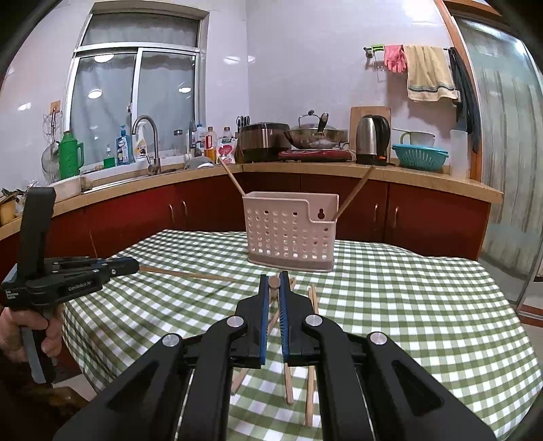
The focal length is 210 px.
The spot at pixel (x=376, y=191) has a depth from the camera of 62.8 cm.
Between the spot at pixel (x=376, y=191) and the spot at pixel (x=300, y=121), the distance is 51.4 cm.
The spot at pixel (x=300, y=121) is at a depth of 89.2 cm.
